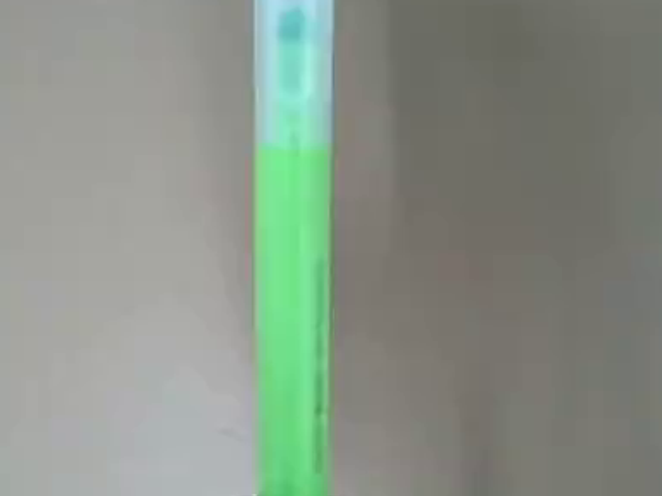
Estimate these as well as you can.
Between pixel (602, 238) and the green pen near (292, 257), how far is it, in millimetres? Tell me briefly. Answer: approx 238 millimeters
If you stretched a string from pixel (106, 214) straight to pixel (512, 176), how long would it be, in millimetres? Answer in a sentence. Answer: The distance is about 199 millimeters.
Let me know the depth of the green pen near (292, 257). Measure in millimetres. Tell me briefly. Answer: Around 133 millimeters.
